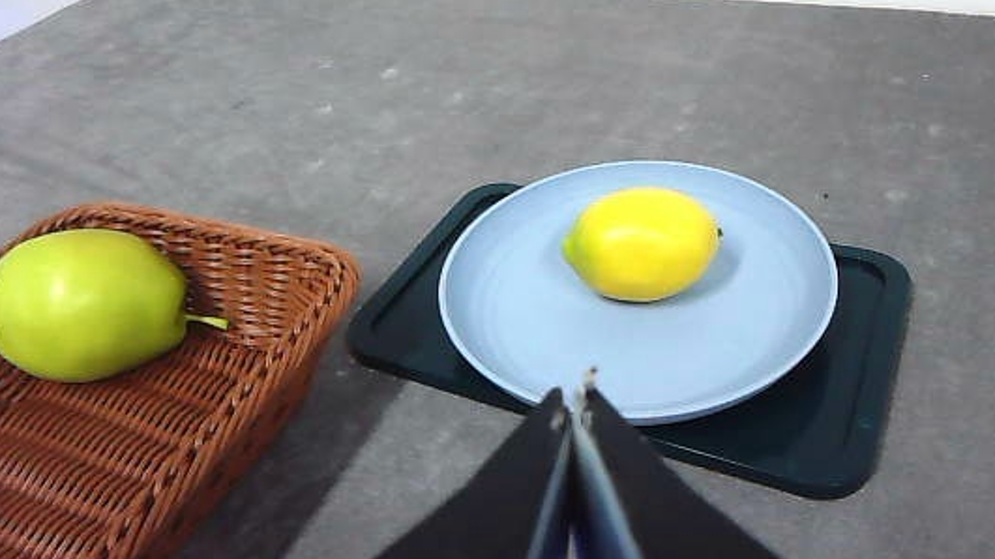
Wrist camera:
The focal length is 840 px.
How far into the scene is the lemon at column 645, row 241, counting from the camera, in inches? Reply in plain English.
Looking through the camera, the lemon at column 645, row 241 is about 15.9 in away.

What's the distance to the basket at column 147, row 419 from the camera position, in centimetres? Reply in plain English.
The basket at column 147, row 419 appears at a camera distance of 40.8 cm.

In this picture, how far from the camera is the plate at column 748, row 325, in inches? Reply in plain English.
Relative to the camera, the plate at column 748, row 325 sits at a depth of 16.4 in.

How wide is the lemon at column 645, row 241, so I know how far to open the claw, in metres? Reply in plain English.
To fit around the lemon at column 645, row 241, the fingers should spread 0.065 m.

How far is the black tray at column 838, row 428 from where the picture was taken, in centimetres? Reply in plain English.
In this image, the depth of the black tray at column 838, row 428 is roughly 36.7 cm.

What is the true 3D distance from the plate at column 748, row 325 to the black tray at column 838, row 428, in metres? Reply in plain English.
The direct distance between the plate at column 748, row 325 and the black tray at column 838, row 428 works out to 0.070 m.

